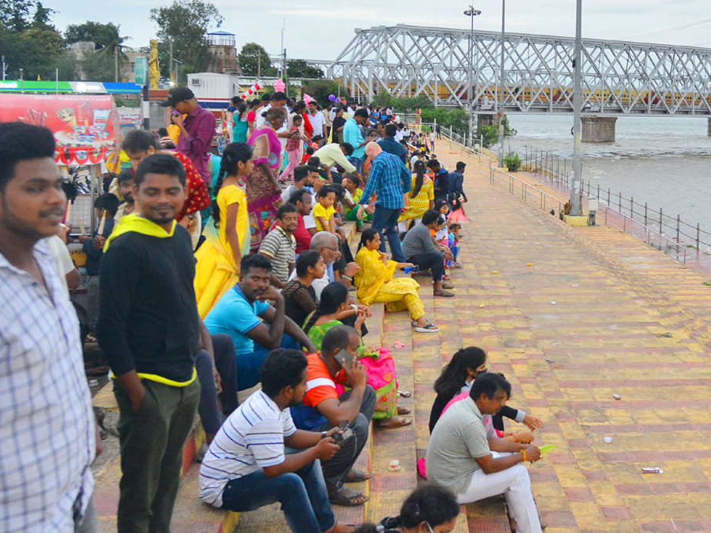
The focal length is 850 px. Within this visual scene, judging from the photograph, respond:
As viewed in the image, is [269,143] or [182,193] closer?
[182,193]

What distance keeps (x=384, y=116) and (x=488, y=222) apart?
13.3 ft

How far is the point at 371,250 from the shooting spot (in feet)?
28.5

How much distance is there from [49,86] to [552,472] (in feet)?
46.7

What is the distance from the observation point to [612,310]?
12178 mm

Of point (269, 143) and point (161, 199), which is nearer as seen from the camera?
point (161, 199)

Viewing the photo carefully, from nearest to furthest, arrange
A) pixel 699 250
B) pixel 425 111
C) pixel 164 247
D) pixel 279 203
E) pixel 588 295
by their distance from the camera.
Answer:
pixel 164 247 → pixel 279 203 → pixel 588 295 → pixel 699 250 → pixel 425 111

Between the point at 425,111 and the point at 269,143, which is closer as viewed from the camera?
the point at 269,143

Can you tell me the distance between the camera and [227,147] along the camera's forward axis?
5437mm

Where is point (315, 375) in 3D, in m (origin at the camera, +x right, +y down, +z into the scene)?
(-0.22, 0.61, 4.71)

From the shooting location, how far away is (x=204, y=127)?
6565 millimetres

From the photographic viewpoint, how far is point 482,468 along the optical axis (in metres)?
5.02

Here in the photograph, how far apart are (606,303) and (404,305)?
470 centimetres

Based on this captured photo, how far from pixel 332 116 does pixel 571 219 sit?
26.6 feet

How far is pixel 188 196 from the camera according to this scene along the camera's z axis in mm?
4416

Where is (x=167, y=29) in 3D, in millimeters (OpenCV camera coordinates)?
(-14721, -18586, 68135)

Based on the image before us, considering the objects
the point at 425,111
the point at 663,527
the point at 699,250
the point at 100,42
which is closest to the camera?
the point at 663,527

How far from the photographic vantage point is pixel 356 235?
38.6ft

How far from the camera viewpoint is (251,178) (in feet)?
24.7

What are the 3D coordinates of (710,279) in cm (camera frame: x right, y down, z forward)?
(718, 26, 1705)

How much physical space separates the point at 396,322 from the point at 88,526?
6733 millimetres

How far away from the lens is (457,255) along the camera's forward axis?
14015 millimetres

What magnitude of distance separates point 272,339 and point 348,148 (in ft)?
25.9
